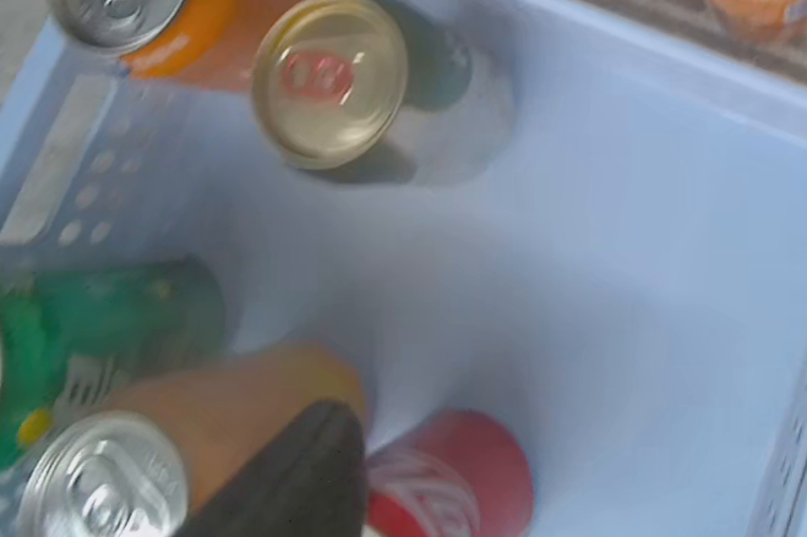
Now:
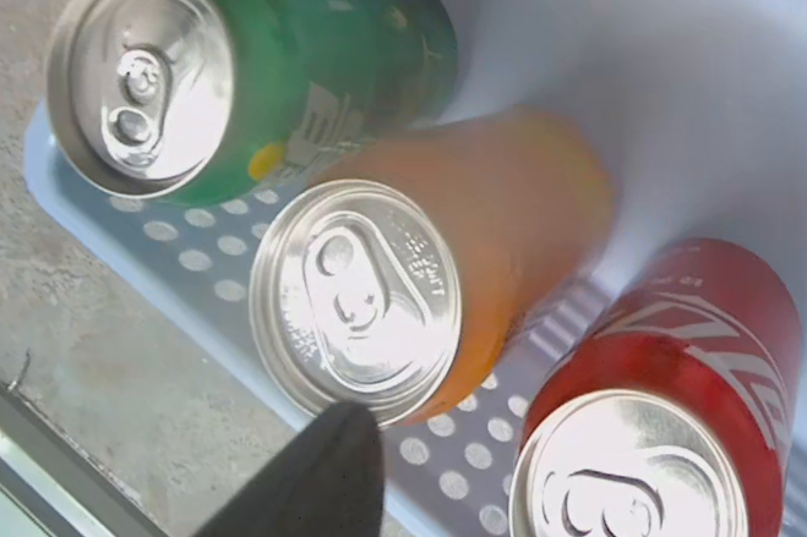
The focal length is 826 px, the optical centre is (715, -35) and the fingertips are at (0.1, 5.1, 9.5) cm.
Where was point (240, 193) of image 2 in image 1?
[12, 462]
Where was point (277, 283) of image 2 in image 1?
[41, 518]
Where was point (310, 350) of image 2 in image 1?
out of view
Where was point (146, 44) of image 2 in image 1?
out of view
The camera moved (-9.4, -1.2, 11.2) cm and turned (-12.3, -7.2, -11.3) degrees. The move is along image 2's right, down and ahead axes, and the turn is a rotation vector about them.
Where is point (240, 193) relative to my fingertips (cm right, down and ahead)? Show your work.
In image 1: (12, 462)
Lens distortion: small, but non-square pixels can throw off triangulation
Depth ≈ 22.0 cm
Right of the camera ≈ -12.6 cm
Down from the camera ≈ 5.6 cm
From the fingertips = (right, down, depth) - fingertips = (-12.6, 5.6, 22.0) - (0.1, 5.1, 9.5) = (-12.7, 0.5, 12.5) cm
Is that point where the fingertips would close? no
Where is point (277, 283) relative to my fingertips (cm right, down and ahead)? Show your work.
In image 1: (41, 518)
Lens distortion: small, but non-square pixels can throw off triangulation
Depth ≈ 20.1 cm
Right of the camera ≈ -10.6 cm
Down from the camera ≈ 7.2 cm
From the fingertips = (right, down, depth) - fingertips = (-10.6, 7.2, 20.1) - (0.1, 5.1, 9.5) = (-10.7, 2.1, 10.6) cm
Is that point where the fingertips would close? no
